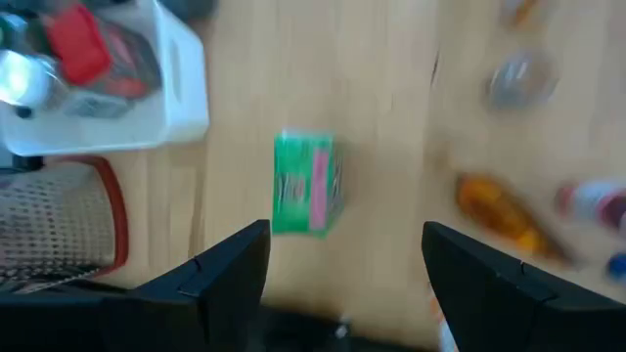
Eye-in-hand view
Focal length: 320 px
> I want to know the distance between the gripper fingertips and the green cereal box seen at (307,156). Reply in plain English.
It measures 0.111 metres.
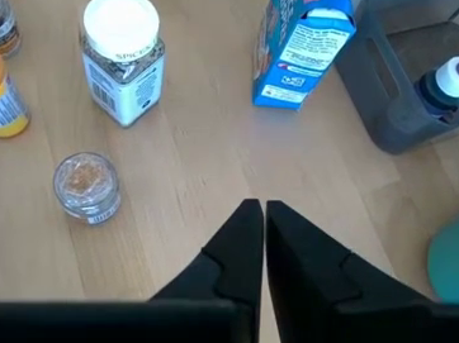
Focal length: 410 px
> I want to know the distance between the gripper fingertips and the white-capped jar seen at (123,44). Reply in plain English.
It measures 0.170 metres.
